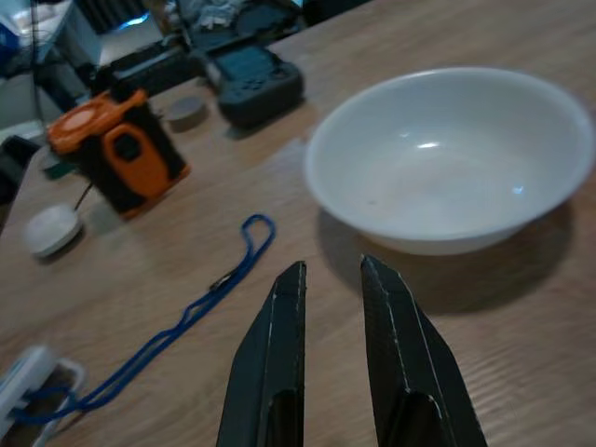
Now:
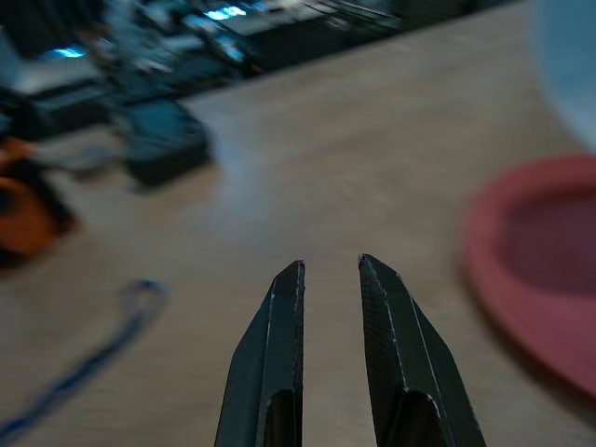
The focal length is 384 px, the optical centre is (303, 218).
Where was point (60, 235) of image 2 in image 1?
[171, 179]
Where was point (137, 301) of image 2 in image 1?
[252, 232]
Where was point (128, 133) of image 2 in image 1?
[218, 80]
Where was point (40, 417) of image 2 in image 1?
[187, 328]
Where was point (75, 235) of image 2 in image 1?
[184, 179]
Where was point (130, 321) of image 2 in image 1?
[249, 250]
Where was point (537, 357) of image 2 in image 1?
out of view
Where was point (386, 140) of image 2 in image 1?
[487, 61]
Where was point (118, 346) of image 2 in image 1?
[242, 271]
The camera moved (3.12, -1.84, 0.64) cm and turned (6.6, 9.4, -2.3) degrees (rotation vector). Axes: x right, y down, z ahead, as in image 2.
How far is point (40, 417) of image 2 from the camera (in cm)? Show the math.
In image 1: (187, 328)
Lens distortion: small
Without the rotation = (187, 328) rotated by (-6.6, -9.4, 2.3) degrees = (101, 381)
Disparity in x = 101 − 40 = 61 px
Pixels from centre = 101 − 303 = -202 px
Depth = (focal length × move right − pixels from centre × move ahead) / disparity = (384 × 3.12 − (-202) × 0.64) / 61 = (1198.08 − (-129.28)) / 61 = 1327.36 / 61 = 21.8 cm
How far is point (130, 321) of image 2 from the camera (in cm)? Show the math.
In image 1: (249, 250)
Lens distortion: small
Without the rotation = (249, 250) rotated by (-6.6, -9.4, 2.3) degrees = (179, 294)
Disparity in x = 179 − 130 = 49 px
Pixels from centre = 179 − 303 = -124 px
Depth = (focal length × move right − pixels from centre × move ahead) / disparity = (384 × 3.12 − (-124) × 0.64) / 49 = (1198.08 − (-79.36)) / 49 = 1277.44 / 49 = 26.1 cm
